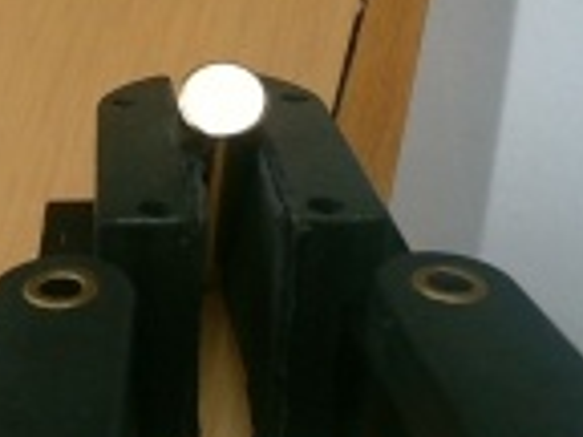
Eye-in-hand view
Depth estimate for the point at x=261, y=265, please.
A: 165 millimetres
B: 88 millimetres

B

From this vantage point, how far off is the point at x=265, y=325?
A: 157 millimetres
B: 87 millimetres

B

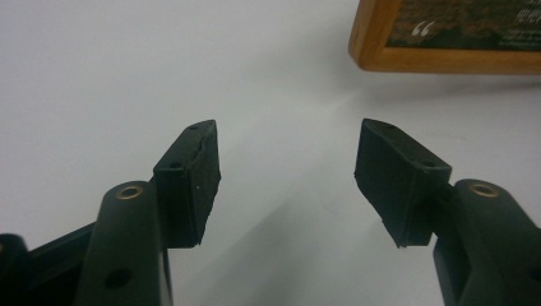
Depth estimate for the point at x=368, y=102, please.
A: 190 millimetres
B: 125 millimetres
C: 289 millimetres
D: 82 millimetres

A

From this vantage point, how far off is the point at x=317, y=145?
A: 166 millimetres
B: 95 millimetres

A

